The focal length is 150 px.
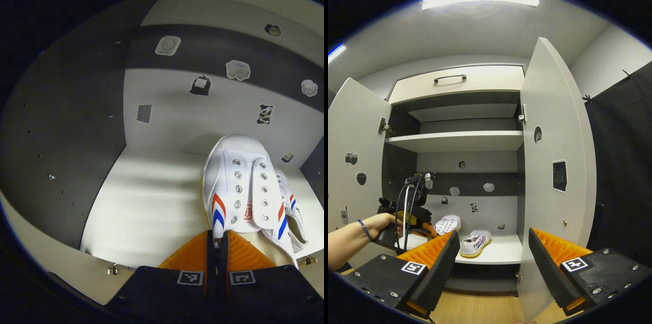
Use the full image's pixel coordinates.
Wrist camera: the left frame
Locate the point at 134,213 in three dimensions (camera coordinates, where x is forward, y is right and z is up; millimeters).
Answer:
(240, -53, -95)

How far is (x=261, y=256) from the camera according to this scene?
0.061 meters

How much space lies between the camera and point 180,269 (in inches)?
2.56

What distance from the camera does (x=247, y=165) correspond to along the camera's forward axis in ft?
0.460

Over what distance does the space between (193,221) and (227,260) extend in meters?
0.166

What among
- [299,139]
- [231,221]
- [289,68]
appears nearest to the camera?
[231,221]

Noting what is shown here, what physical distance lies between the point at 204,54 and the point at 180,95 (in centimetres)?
10.0

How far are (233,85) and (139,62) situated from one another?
0.179m

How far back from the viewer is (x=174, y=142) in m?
0.340

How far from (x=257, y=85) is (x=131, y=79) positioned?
0.767 ft

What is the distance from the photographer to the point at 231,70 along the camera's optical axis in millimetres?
193

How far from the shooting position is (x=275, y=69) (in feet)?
0.527

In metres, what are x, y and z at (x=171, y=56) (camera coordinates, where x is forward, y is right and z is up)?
(0.197, -0.004, 0.200)

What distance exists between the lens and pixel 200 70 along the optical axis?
0.209m

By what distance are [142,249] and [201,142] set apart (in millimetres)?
273

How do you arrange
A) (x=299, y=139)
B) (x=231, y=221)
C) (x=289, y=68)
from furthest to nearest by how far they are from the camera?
1. (x=299, y=139)
2. (x=289, y=68)
3. (x=231, y=221)

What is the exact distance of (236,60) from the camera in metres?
0.176

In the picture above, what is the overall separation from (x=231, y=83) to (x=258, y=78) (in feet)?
0.173

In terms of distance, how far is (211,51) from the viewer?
174 millimetres

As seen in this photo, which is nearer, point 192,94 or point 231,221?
point 231,221

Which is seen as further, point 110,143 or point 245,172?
point 110,143

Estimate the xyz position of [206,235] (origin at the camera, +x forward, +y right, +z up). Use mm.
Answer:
(108, 32, -71)
